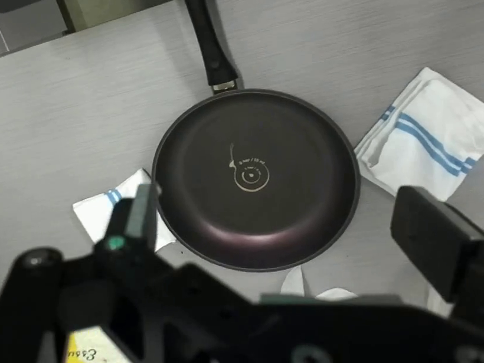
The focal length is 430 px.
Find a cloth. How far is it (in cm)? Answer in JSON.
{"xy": [440, 128], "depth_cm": 62.8}
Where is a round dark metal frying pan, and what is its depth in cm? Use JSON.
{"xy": [255, 172], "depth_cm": 71.7}
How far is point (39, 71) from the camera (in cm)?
72.3
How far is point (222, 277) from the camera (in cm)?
83.2
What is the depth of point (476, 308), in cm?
8.7
